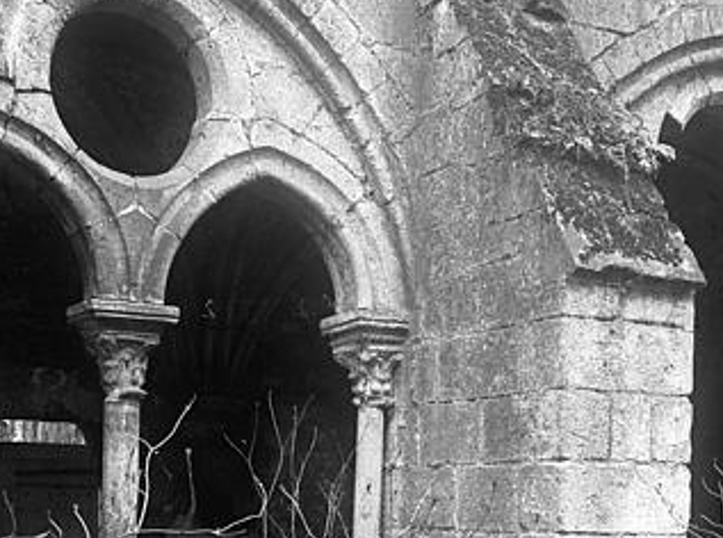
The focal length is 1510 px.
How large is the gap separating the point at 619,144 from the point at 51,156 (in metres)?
2.17

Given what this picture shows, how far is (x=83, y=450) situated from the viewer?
31.6 feet

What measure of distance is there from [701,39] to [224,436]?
13.3ft

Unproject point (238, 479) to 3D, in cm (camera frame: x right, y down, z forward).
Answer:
(-81, 139, 992)

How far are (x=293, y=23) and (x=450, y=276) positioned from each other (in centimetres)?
122

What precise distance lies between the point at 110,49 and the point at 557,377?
4056mm

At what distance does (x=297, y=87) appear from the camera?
20.7ft

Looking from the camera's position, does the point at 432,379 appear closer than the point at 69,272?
Yes

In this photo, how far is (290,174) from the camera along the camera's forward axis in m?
6.25

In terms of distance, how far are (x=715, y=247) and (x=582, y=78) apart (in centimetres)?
416

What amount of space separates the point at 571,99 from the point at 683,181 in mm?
3975

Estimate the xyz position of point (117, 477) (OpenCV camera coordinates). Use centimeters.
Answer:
(-95, 81, 590)

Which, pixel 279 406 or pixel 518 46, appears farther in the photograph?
pixel 279 406

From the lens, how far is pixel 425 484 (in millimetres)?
6202

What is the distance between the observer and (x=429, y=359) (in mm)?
6242

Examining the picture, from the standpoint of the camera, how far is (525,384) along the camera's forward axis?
5.59 m

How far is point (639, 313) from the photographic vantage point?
552cm

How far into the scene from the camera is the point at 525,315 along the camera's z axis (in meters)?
5.62

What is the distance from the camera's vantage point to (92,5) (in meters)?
5.99

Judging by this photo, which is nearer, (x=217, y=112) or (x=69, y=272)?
(x=217, y=112)

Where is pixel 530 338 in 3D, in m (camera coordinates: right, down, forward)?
(0.63, 0.26, 5.58)
